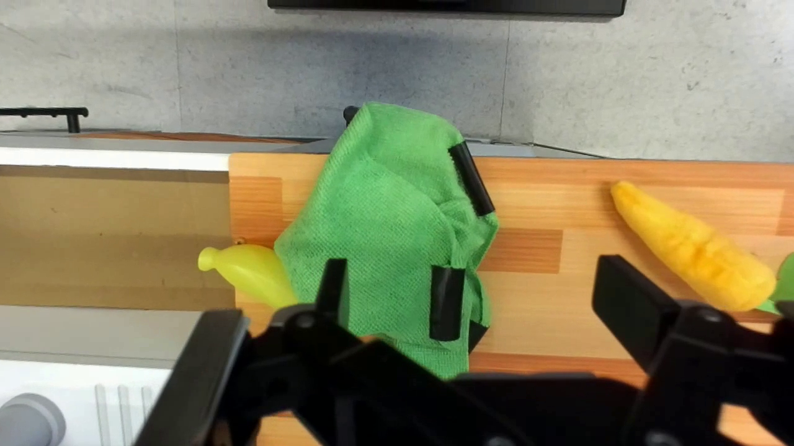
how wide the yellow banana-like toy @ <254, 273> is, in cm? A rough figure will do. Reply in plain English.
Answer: The yellow banana-like toy @ <254, 273> measures 3cm across.
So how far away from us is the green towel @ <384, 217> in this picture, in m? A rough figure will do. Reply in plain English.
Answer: Measured from the camera, the green towel @ <384, 217> is 0.27m away.
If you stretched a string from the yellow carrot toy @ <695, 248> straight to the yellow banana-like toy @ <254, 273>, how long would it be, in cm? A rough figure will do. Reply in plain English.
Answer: The segment joining the yellow carrot toy @ <695, 248> and the yellow banana-like toy @ <254, 273> has a length of 26cm.
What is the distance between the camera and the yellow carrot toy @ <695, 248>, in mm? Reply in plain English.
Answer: The camera is separated from the yellow carrot toy @ <695, 248> by 253mm.
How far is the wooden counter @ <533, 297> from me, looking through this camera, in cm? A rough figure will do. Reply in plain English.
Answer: The range from the camera to the wooden counter @ <533, 297> is 30cm.
